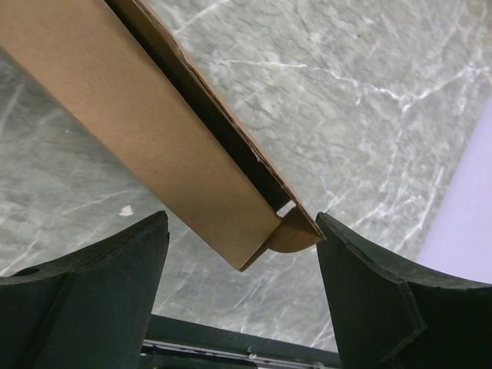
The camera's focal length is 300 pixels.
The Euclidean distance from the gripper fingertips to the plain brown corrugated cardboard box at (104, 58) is 89 millimeters.
